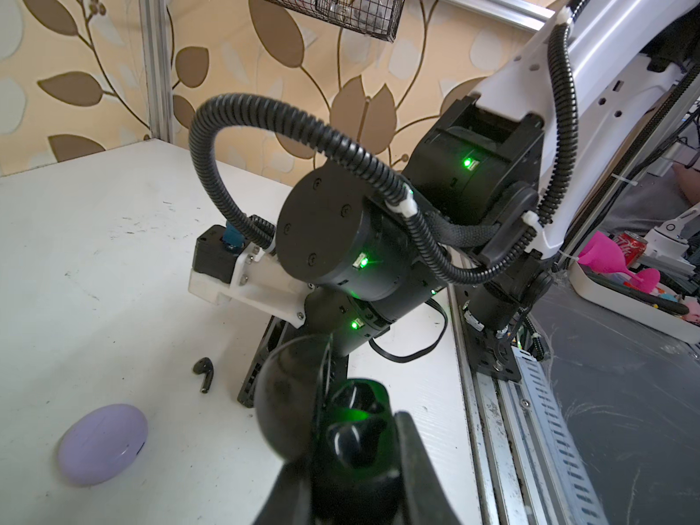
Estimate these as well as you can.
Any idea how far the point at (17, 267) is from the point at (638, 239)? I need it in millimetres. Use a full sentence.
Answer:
Measured point to point, the point at (17, 267) and the point at (638, 239) are 1161 mm apart.
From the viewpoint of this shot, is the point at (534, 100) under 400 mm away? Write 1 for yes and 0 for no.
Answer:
1
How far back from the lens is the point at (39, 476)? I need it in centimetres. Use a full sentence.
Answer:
The z-distance from the camera to the point at (39, 476) is 20.6 cm.
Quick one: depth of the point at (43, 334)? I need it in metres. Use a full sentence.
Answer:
The camera is separated from the point at (43, 334) by 0.282 m.
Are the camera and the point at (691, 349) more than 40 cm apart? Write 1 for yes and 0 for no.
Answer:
1
